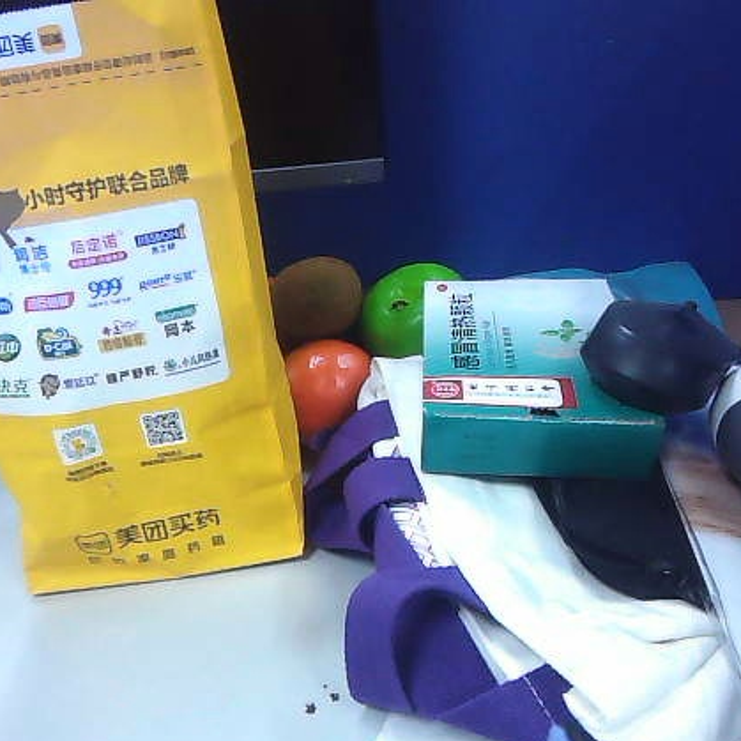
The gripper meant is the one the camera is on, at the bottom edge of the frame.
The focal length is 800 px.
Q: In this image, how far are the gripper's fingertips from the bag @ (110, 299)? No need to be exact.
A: 29 centimeters.
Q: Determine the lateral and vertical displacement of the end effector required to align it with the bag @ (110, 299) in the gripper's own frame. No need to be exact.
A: 9 centimeters to the left / 6 centimeters down.
